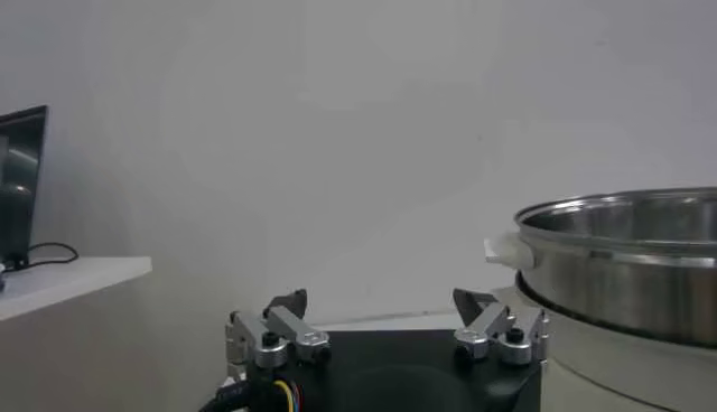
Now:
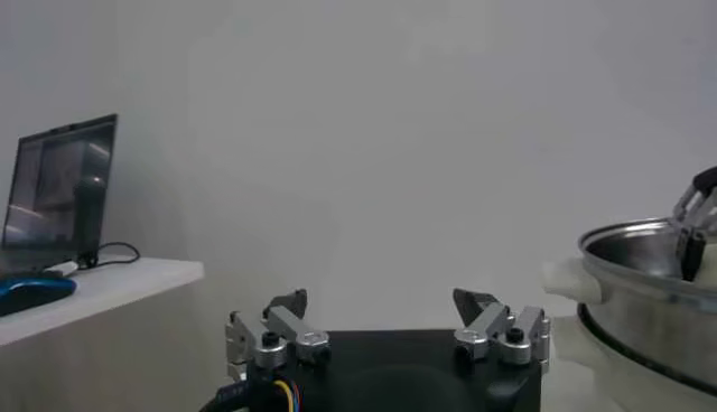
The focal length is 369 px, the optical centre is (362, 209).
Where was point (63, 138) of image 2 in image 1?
out of view
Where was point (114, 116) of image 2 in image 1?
[43, 108]
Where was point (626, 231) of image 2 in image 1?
[556, 208]
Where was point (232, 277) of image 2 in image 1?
[181, 276]
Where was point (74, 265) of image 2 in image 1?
[2, 267]
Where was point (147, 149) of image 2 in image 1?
[82, 145]
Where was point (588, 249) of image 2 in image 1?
[523, 221]
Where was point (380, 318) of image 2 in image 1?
[336, 308]
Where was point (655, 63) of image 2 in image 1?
[575, 62]
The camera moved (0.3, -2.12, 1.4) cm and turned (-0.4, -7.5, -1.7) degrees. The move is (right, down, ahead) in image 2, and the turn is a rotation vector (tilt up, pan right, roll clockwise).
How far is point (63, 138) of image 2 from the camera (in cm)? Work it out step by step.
Match in image 1: out of view, so can't triangulate
Estimated depth ≈ 71.7 cm
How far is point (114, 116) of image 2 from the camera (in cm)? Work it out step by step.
Match in image 1: (43, 108)
Lens distortion: small
With the camera's turn undone = (43, 108) rotated by (0.4, 7.5, 1.7) degrees = (121, 107)
Parallax in y = 107 - 116 = -9 px, too small to triangulate
Estimated depth ≈ 64.1 cm
